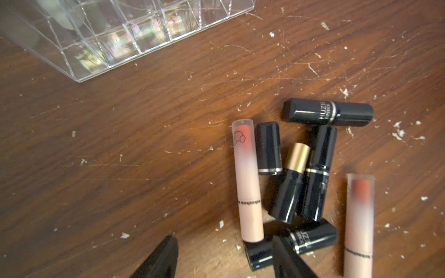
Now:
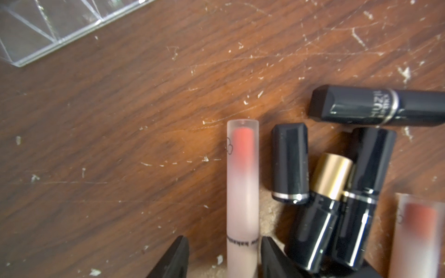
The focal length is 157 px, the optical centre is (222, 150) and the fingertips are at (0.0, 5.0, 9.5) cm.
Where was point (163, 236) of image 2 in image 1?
[179, 206]
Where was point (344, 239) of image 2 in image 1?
[309, 202]
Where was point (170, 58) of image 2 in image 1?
[186, 79]
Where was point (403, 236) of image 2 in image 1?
[351, 202]
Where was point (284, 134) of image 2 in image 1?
[264, 129]
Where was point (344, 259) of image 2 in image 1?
[310, 216]
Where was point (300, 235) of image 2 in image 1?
[279, 198]
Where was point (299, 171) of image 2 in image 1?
[274, 153]
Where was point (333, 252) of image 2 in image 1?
[302, 211]
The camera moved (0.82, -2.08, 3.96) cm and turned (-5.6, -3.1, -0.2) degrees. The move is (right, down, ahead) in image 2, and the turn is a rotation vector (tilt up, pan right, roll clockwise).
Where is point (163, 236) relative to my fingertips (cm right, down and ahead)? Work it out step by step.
In image 1: (179, 206)
Lens distortion: small
With the camera's turn undone = (179, 206) rotated by (5.6, 3.1, 0.2) degrees = (189, 189)
Shift in y = 189 - 236 = -47 px
Pixels from centre = 189 - 150 = 39 px
Depth = (focal length * move down - pixels from centre * move ahead) / shift = (157 * (-2.08) - 39 * 3.96) / (-47) = (-326.56 - 154.44) / (-47) = -481 / (-47) = 10.2 cm
Right of the camera ~ -3.8 cm
Down from the camera ~ 5.2 cm
From the fingertips = (right, down, depth) - fingertips = (-3.8, 5.2, 10.2) - (0.0, 5.0, 9.5) = (-3.8, 0.2, 0.7) cm
If I closed now, would that point be between the fingertips? maybe
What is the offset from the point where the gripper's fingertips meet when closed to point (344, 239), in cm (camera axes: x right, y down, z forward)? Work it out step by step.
In image 1: (309, 202)
Lens distortion: small
With the camera's turn undone = (309, 202) rotated by (5.6, 3.1, 0.2) degrees = (318, 187)
Shift in y = 187 - 239 = -52 px
Pixels from centre = 187 - 150 = 37 px
Depth = (focal length * move down - pixels from centre * move ahead) / shift = (157 * (-2.08) - 37 * 3.96) / (-52) = (-326.56 - 146.52) / (-52) = -473.08 / (-52) = 9.1 cm
Right of the camera ~ 7.1 cm
Down from the camera ~ 4.8 cm
From the fingertips = (right, down, depth) - fingertips = (7.1, 4.8, 9.1) - (0.0, 5.0, 9.5) = (7.1, -0.2, -0.4) cm
If I closed now, would that point be between the fingertips? no
